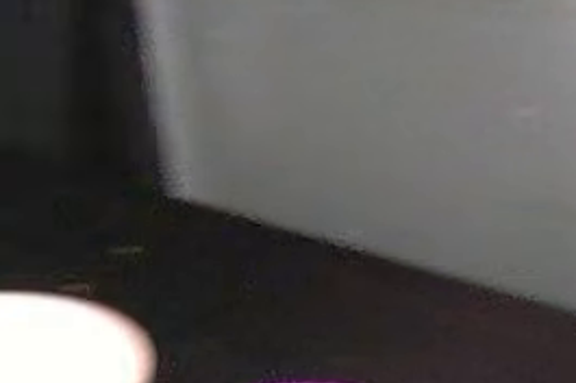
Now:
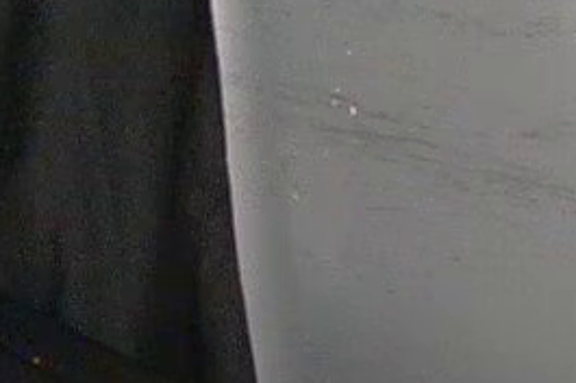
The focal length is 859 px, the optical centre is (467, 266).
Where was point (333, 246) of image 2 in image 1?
[255, 80]
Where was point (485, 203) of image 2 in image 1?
[403, 12]
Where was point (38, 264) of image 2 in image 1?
out of view
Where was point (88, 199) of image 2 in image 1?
out of view
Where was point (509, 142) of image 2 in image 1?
out of view
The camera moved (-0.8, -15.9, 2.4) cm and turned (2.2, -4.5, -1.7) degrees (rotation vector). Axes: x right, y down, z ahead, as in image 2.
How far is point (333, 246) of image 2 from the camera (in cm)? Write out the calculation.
Match in image 1: (255, 80)
Lens distortion: small
Corrected for the turn = (255, 80) rotated by (-2.2, 4.5, 1.7) degrees = (332, 112)
Parallax in y = 112 - 246 = -134 px
Pixels from centre = 112 - 266 = -154 px
Depth = (focal length * move down - pixels from centre * move ahead) / parallax = (859 * (-15.9) - (-154) * 2.4) / (-134) = (-13658.1 - (-369.6)) / (-134) = -13288.5 / (-134) = 99.2 cm
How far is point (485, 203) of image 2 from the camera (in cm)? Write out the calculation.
Match in image 1: (403, 12)
Lens distortion: small
Corrected for the turn = (403, 12) rotated by (-2.2, 4.5, 1.7) degrees = (478, 47)
Parallax in y = 47 - 203 = -156 px
Pixels from centre = 47 - 266 = -219 px
Depth = (focal length * move down - pixels from centre * move ahead) / parallax = (859 * (-15.9) - (-219) * 2.4) / (-156) = (-13658.1 - (-525.6)) / (-156) = -13132.5 / (-156) = 84.2 cm
